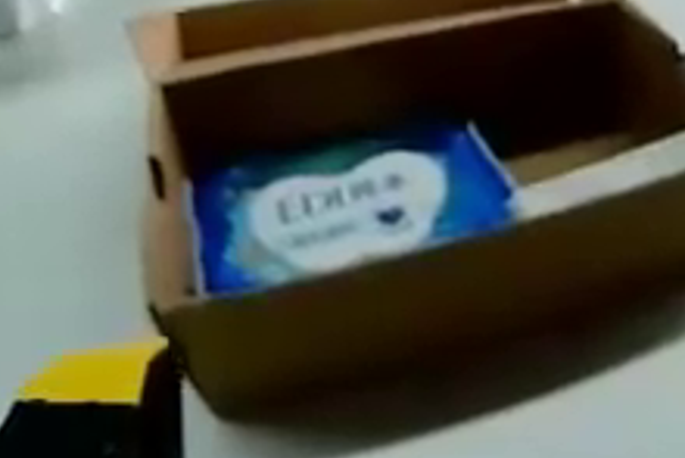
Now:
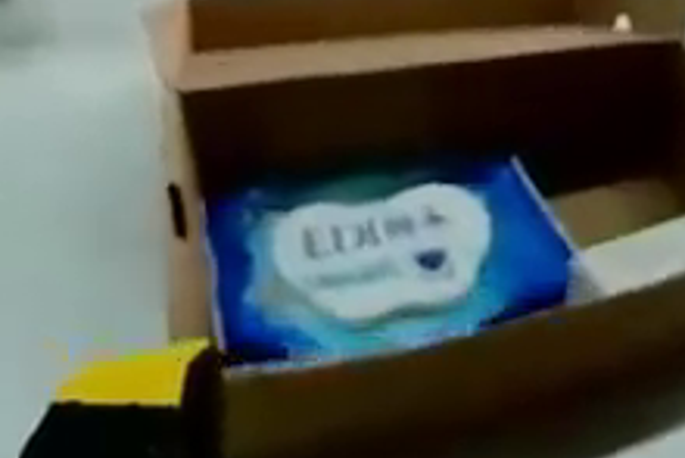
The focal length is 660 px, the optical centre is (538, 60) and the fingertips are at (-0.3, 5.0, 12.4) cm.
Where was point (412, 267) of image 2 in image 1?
[373, 223]
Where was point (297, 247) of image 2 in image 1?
[272, 215]
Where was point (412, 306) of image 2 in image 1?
[373, 256]
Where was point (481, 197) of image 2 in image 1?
[440, 160]
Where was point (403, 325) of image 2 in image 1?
[360, 267]
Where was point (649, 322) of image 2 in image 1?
[598, 254]
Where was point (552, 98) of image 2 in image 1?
[503, 65]
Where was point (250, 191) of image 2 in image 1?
[231, 170]
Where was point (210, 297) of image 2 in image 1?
[193, 260]
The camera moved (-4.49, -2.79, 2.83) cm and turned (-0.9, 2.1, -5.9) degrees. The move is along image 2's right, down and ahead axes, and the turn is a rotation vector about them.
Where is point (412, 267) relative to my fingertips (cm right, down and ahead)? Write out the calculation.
Match in image 1: (373, 223)
Lens distortion: small
Corrected for the turn = (373, 223) rotated by (0.9, -2.1, 5.9) degrees = (332, 195)
Parallax in x = 332 - 412 = -80 px
Pixels from centre = 332 - 538 = -206 px
Depth = (focal length · move right - pixels from centre · move ahead) / parallax = (660 · (-4.49) - (-206) · 2.83) / (-80) = (-2963.4 - (-582.98)) / (-80) = -2380.42 / (-80) = 29.8 cm
Right of the camera ≈ -6.0 cm
Down from the camera ≈ 9.8 cm
From the fingertips = (right, down, depth) - fingertips = (-6.0, 9.8, 29.8) - (-0.3, 5.0, 12.4) = (-5.7, 4.8, 17.4) cm
Between the fingers? no
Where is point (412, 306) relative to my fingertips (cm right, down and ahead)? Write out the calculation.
Match in image 1: (373, 256)
Lens distortion: large, but it mostly cancels out here
Corrected for the turn = (373, 256) rotated by (0.9, -2.1, 5.9) degrees = (329, 227)
Parallax in x = 329 - 412 = -83 px
Pixels from centre = 329 - 538 = -209 px
Depth = (focal length · move right - pixels from centre · move ahead) / parallax = (660 · (-4.49) - (-209) · 2.83) / (-83) = (-2963.4 - (-591.47)) / (-83) = -2371.93 / (-83) = 28.6 cm
Right of the camera ≈ -5.8 cm
Down from the camera ≈ 11.4 cm
From the fingertips = (right, down, depth) - fingertips = (-5.8, 11.4, 28.6) - (-0.3, 5.0, 12.4) = (-5.5, 6.4, 16.2) cm
Between the fingers? no
